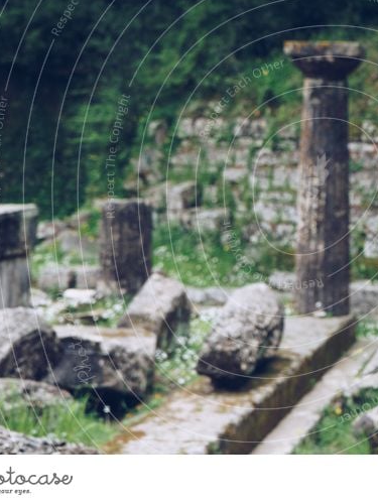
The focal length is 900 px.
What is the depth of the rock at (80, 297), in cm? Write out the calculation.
Opposite edges: (61, 296), (98, 298)
Real size ≈ 36.5 cm
Apparent size = √((98 - 61)² + (298 - 296)²) = 37 px
Distance = focal length × real size / apparent size = 900 × 36.5 / 37 = 887.8 cm
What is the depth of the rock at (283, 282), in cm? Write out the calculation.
Opposite edges: (267, 281), (295, 281)
Real size ≈ 28.7 cm
Apparent size = 295 - 267 = 28 px
Distance = focal length × real size / apparent size = 900 × 28.7 / 28 = 922.5 cm
